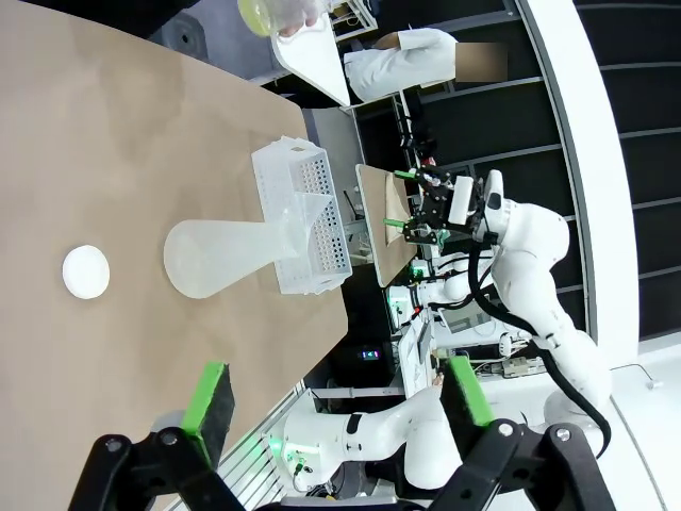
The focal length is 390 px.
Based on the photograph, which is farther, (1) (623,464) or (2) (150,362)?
(1) (623,464)

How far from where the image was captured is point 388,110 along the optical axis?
15.261ft

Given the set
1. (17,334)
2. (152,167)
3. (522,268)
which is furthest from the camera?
(522,268)

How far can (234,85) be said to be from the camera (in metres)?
0.656

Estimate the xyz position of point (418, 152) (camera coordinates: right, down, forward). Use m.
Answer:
(0.864, -1.194, 4.021)

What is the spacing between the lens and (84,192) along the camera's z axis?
1.121 feet

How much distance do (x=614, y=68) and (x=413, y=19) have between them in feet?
9.150

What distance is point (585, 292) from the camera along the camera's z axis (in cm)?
413.1

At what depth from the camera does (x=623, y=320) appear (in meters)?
3.805

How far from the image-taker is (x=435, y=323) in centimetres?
281.7

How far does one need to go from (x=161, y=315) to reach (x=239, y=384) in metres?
0.176

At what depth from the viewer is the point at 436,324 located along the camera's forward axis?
2.825 m

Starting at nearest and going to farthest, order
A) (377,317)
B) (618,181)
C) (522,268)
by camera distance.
(522,268) → (377,317) → (618,181)

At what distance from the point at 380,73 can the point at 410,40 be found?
290mm

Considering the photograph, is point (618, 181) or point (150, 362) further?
point (618, 181)

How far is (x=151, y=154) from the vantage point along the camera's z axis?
44.3cm

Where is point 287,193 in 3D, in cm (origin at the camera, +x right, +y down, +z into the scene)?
(-9.0, -12.1, 66.1)

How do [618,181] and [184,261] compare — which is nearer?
[184,261]

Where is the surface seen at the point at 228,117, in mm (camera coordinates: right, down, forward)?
(-194, -252, 621)

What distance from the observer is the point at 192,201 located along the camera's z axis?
20.04 inches

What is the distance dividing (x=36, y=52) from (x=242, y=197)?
1.337 feet

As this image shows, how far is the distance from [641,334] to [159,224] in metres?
5.364

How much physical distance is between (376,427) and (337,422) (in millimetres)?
89
